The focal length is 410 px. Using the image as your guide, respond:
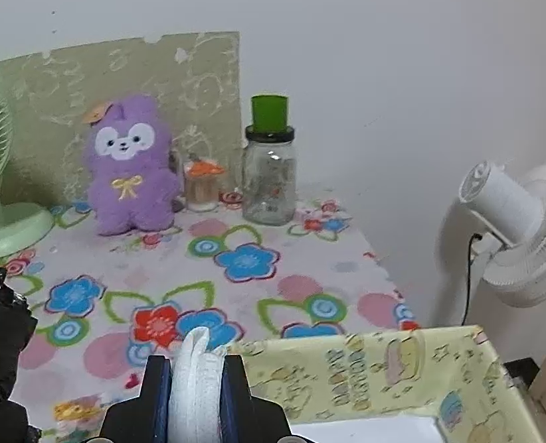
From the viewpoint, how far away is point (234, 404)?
88mm

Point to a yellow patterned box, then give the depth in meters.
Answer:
(481, 408), 0.242 meters

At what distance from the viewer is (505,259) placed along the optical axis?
0.69 m

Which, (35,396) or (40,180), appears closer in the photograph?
(35,396)

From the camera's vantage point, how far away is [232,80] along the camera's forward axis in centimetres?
65.8

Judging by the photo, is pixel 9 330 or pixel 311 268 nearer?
pixel 9 330

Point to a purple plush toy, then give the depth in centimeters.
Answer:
(133, 176), 56.7 centimeters

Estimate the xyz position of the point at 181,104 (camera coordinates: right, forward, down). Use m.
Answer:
(-0.148, 0.659, -0.200)

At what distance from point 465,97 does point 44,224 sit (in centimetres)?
81.2

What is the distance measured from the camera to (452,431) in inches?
10.59

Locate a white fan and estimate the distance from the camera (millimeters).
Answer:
(528, 236), 649 millimeters

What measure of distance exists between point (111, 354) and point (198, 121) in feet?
1.43

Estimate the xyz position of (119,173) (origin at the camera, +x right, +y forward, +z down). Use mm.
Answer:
(-219, 563, -73)

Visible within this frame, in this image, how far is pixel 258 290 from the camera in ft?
1.55

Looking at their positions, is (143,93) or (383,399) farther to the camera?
(143,93)

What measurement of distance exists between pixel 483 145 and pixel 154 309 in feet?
2.41

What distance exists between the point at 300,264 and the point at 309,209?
0.559ft

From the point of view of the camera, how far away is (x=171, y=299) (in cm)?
44.9

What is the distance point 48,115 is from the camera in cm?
61.6

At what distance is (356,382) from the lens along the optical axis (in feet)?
0.90
